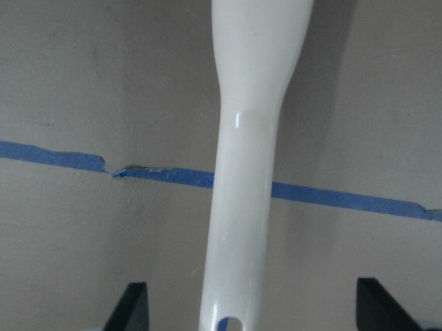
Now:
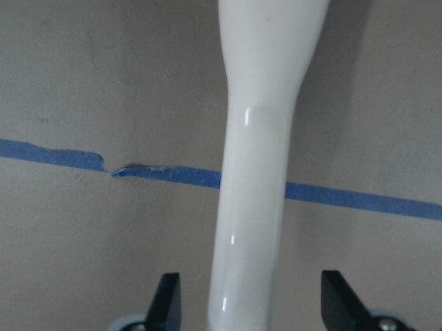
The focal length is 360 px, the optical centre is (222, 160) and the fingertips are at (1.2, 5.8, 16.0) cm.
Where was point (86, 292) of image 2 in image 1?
[86, 288]
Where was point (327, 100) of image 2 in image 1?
[313, 106]
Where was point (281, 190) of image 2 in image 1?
[268, 191]
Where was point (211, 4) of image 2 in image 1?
[206, 19]
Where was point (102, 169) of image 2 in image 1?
[103, 170]
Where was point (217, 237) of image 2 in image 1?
[210, 236]
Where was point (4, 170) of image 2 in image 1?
[11, 171]
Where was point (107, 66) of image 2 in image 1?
[110, 75]
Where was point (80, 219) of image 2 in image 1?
[82, 217]
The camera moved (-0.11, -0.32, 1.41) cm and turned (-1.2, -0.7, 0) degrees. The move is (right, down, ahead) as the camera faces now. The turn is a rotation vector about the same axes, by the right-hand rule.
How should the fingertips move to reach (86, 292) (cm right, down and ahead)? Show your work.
Match in image 1: (86, 288)
Lens distortion: small
Without the rotation = (86, 288) rotated by (1.2, 0.7, 0) degrees = (92, 279)
Shift in y = 279 - 292 = -13 px
Pixels from centre = 279 - 160 = 119 px
Depth = (focal length · move down - pixels from centre · move ahead) / shift = (360 · (-0.32) - 119 · 1.41) / (-13) = (-115.2 - 167.79) / (-13) = -282.99 / (-13) = 21.8 cm
Right of the camera = (x - centre x) · depth / focal length = (86 - 222) · 21.8 / 360 = -8.2 cm
Down from the camera = (y - centre y) · depth / focal length = (292 - 160) · 21.8 / 360 = 8.0 cm
From the fingertips = (right, down, depth) - fingertips = (-8.2, 8.0, 21.8) - (1.2, 5.8, 16.0) = (-9.4, 2.2, 5.8) cm
Between the fingers? no
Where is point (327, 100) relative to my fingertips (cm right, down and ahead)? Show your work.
Match in image 1: (313, 106)
Lens distortion: small
Without the rotation = (313, 106) rotated by (1.2, 0.7, 0) degrees = (318, 98)
Shift in x = 318 - 327 = -9 px, too small to triangulate
Estimated depth ≈ 17.8 cm
Right of the camera = (x - centre x) · depth / focal length = (327 - 222) · 17.8 / 360 = 5.2 cm
Down from the camera = (y - centre y) · depth / focal length = (100 - 160) · 17.8 / 360 = -3.0 cm
From the fingertips = (right, down, depth) - fingertips = (5.2, -3.0, 17.8) - (1.2, 5.8, 16.0) = (4.0, -8.8, 1.8) cm
Between the fingers? no
